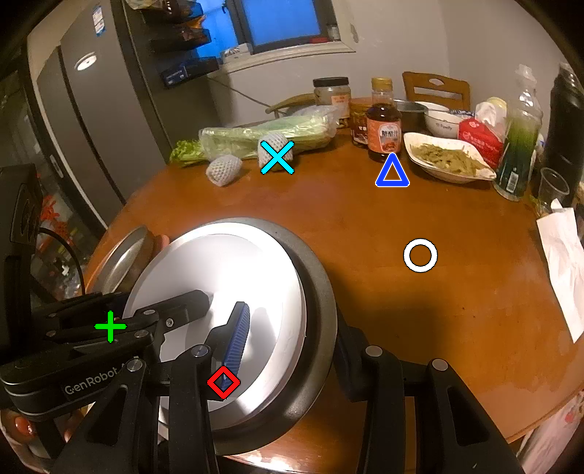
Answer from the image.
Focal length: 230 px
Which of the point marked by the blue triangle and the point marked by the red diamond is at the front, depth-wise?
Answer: the point marked by the red diamond
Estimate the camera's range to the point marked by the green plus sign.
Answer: approx. 3.1 in
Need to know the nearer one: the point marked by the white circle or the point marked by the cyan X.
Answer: the point marked by the white circle
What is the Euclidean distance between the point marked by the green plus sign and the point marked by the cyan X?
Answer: approx. 13.3 in
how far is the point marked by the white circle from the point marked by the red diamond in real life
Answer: approx. 8.7 in
